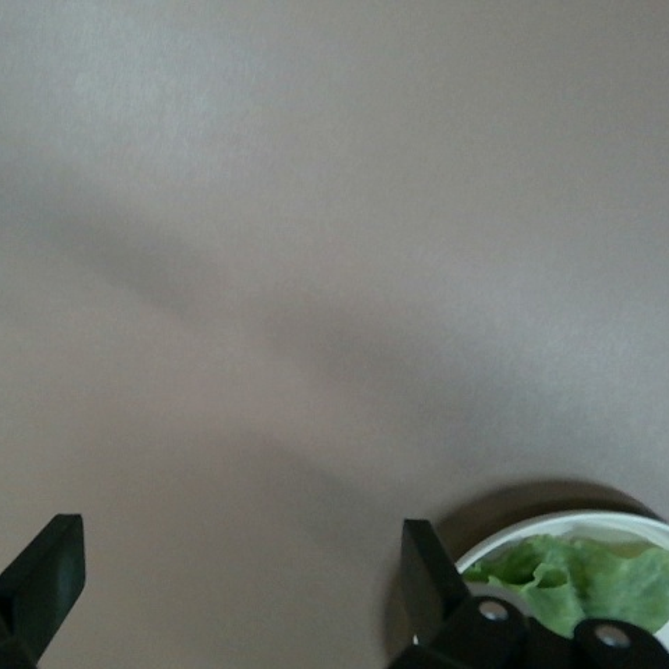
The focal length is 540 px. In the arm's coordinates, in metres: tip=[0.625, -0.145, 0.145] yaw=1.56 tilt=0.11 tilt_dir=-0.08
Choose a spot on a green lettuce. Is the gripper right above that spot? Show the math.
Green lettuce: at (572, 579)
Going straight down, the gripper lands at: (261, 396)
Error right in the picture ~ 0.179 m
Error up in the picture ~ -0.108 m
Picture right, in the arm's axes = (cos(yaw), sin(yaw)) = (cos(1.56), sin(1.56)) = (0.011, 1.000)
Picture up, in the arm's axes = (-sin(yaw), cos(yaw)) = (-1.000, 0.011)
Move = error right * picture right + error up * picture up = 0.179 * (0.011, 1.000) + (-0.108) * (-1.000, 0.011) = (0.110, 0.178) m
Goal = tip + move = (0.625, -0.145) + (0.110, 0.178) = (0.735, 0.033) m
Length of the move = sqrt(0.110**2 + 0.178**2) = 0.209 m
Lined up (within 0.02 m)? 0.209 >= 0.02, so no
